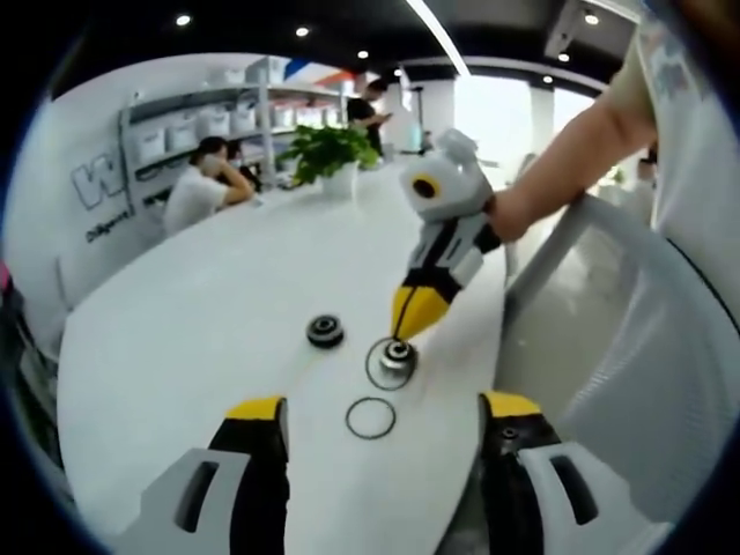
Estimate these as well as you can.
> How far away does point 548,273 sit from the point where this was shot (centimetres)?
about 27cm
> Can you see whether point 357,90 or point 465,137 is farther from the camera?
point 357,90
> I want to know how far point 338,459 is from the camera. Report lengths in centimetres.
about 17cm
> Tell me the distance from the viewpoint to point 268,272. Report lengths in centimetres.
about 44cm
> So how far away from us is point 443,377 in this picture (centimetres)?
about 23cm
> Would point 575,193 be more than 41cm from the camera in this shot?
no
